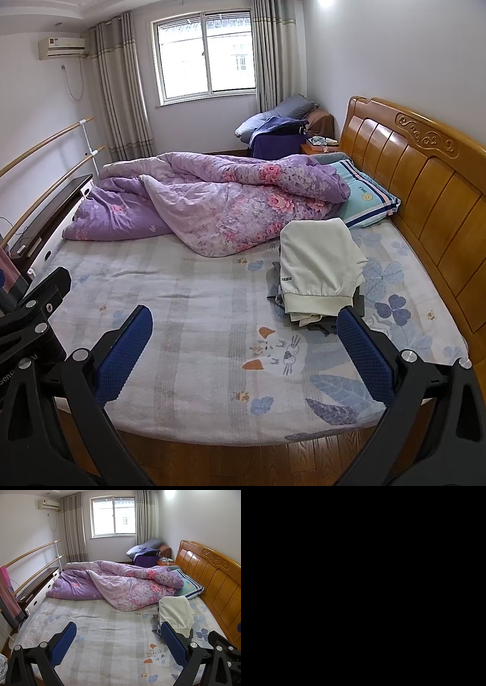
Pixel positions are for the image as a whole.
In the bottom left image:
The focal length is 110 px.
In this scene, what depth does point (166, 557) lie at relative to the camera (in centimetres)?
234.0

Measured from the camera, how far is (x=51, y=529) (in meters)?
2.50

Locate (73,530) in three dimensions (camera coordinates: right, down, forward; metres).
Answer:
(-1.589, -1.968, 2.994)

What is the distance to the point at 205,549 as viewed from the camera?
100.4 cm

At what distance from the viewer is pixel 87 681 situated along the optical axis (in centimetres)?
46.4

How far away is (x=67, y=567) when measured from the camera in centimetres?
175.6

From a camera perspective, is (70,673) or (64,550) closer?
(70,673)

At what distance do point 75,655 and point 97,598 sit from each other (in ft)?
2.26

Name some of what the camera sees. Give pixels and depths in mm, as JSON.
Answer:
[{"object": "bed", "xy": [101, 637], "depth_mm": 779}, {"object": "clothes", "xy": [175, 612], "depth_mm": 776}, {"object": "quilt", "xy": [118, 583], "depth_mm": 1174}]

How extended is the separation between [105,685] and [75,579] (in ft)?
4.39

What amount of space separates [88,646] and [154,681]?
541 mm

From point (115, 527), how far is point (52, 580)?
8.048ft

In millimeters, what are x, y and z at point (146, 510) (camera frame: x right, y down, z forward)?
(792, -2353, 2533)

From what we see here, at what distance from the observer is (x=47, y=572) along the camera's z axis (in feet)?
7.84

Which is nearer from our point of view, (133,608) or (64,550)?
(133,608)

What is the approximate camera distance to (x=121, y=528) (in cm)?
309.8

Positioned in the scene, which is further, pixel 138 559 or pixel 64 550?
pixel 64 550

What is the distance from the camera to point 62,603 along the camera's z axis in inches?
45.12
